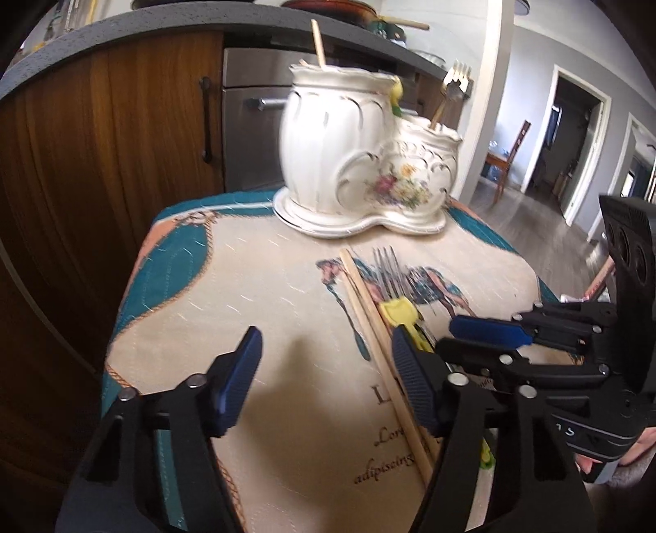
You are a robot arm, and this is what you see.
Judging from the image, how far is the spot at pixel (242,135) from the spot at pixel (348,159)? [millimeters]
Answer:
Around 325 mm, point to point.
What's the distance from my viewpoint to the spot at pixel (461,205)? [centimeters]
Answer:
That's 34.5 cm.
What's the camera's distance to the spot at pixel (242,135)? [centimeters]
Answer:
Looks like 39.4 cm.
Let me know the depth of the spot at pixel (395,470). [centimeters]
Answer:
Roughly 9.7 cm.
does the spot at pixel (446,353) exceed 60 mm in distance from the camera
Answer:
Yes
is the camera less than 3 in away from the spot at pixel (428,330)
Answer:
No
